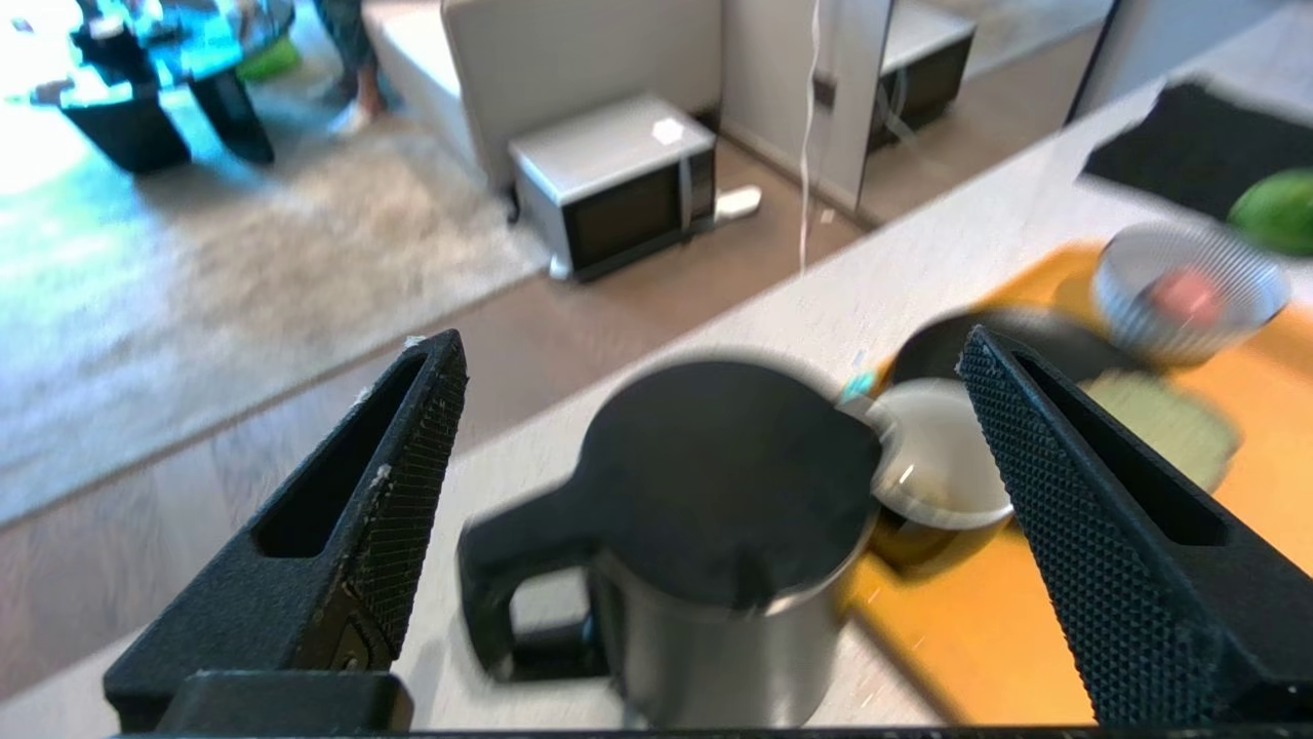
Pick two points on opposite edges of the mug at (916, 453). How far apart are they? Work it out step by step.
True size ≈ 10.6 cm
Opposite edges: (895, 387), (952, 565)
Size in the image = sqrt((952 - 895)^2 + (565 - 387)^2) = 187 px
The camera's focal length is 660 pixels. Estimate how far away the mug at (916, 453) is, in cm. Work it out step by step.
Depth = focal length * true size / size in the image = 660 * 10.6 / 187 = 37.4 cm
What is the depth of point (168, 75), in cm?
200.9
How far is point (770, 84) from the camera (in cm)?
208.1
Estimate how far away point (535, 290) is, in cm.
189.9
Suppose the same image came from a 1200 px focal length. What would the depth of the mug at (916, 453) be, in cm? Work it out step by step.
Depth = focal length * true size / size in the image = 1200 * 10.6 / 187 = 68.0 cm
